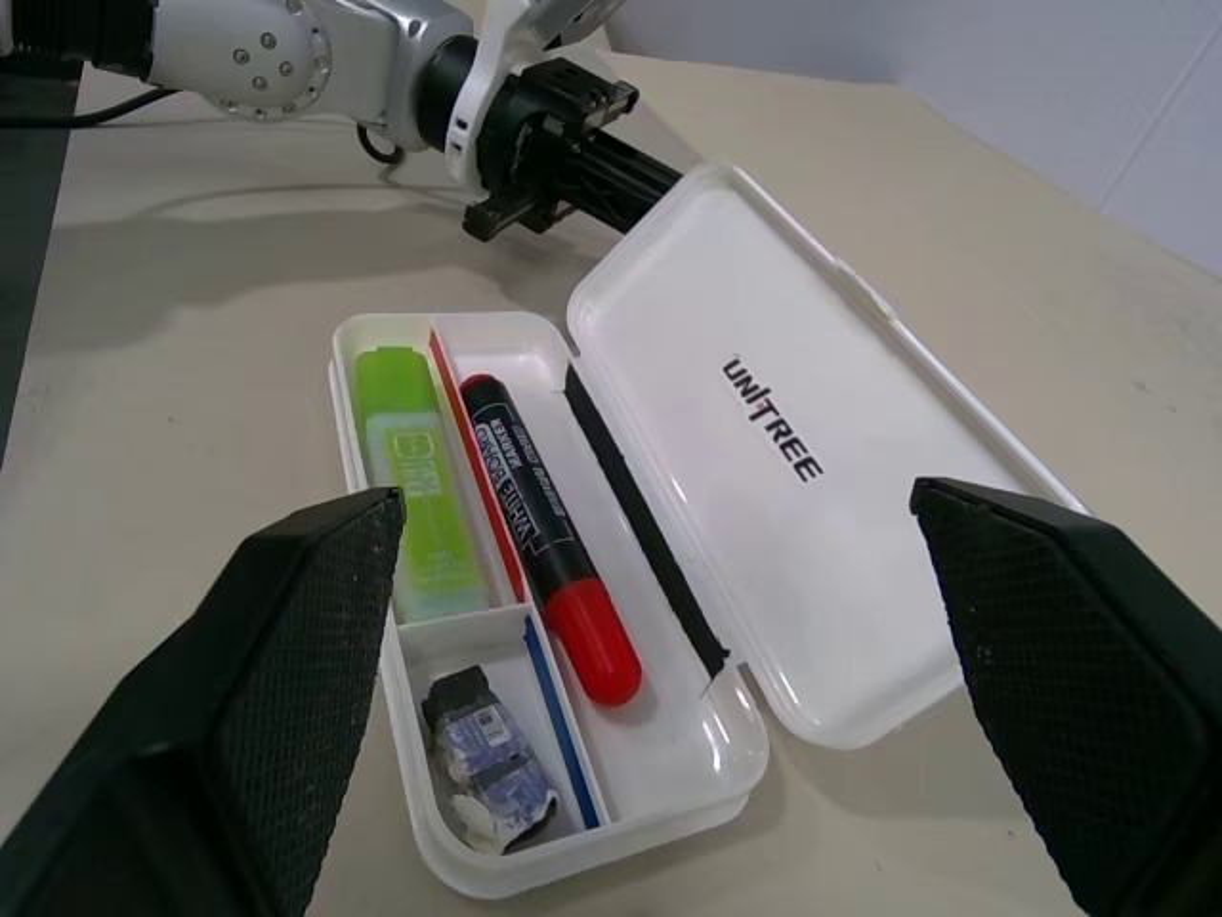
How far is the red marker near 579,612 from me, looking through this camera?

It's roughly 20 cm from the lens.

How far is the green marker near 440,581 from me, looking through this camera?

It's roughly 21 cm from the lens.

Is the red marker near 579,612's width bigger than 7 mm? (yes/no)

Yes.

